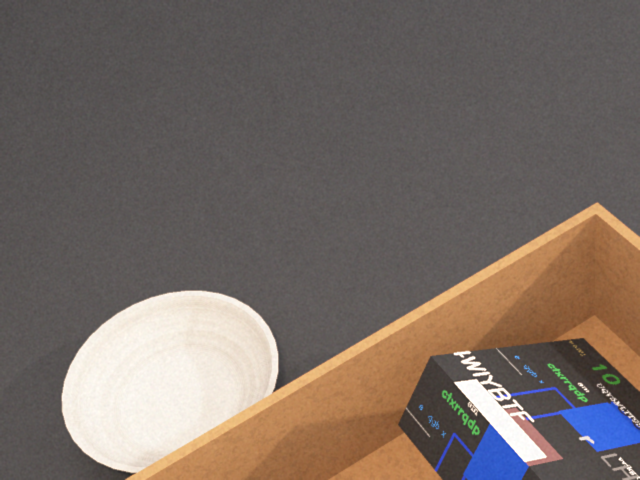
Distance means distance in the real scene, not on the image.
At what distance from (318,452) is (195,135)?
0.270 meters

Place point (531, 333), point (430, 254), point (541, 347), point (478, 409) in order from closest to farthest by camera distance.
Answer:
1. point (478, 409)
2. point (541, 347)
3. point (531, 333)
4. point (430, 254)

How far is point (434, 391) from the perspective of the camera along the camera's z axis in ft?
1.465

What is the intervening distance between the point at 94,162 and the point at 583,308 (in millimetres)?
321

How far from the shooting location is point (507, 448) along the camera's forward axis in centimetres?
41.5

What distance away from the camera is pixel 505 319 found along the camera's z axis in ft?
1.671

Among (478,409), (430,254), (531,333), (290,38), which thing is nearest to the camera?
(478,409)

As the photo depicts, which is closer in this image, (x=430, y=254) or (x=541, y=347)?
(x=541, y=347)

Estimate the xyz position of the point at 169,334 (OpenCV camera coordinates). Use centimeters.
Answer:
(-7.8, 4.9, 57.8)

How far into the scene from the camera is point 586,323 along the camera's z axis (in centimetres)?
54.6

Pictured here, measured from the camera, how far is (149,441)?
0.541 m

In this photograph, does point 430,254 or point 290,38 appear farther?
point 290,38

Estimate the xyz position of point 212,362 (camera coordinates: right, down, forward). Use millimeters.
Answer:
(-55, 62, 568)

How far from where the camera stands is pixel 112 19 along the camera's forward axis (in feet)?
2.632

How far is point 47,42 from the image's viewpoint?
2.613 ft

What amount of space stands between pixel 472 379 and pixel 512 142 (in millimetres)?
237

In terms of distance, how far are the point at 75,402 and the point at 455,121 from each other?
0.911ft

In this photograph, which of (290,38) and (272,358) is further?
(290,38)

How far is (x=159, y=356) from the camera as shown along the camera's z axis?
1.887 ft

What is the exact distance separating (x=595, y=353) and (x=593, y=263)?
47 mm

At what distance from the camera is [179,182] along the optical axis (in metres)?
0.671

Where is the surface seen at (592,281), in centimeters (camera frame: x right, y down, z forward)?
(12.9, 2.0, 52.9)

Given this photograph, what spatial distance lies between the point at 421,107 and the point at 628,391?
0.260 meters
